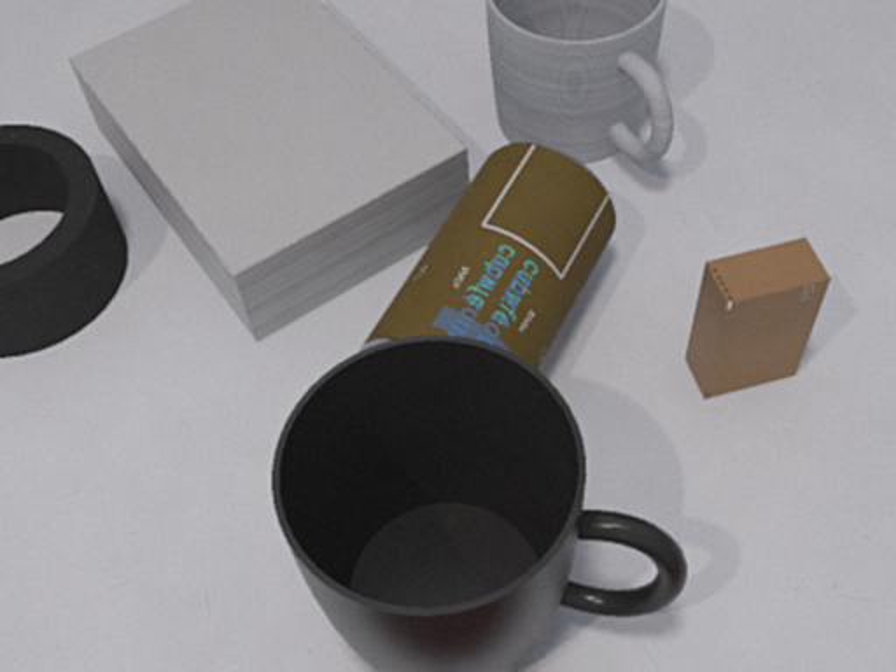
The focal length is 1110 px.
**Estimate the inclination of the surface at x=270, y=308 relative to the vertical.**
0 deg

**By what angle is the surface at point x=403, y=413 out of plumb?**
3 deg

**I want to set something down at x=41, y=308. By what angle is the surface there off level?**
90 deg

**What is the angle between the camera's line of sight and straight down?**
35 deg

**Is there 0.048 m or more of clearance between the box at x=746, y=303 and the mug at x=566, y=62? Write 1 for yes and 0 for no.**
1

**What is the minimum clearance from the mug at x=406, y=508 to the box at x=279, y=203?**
0.101 m

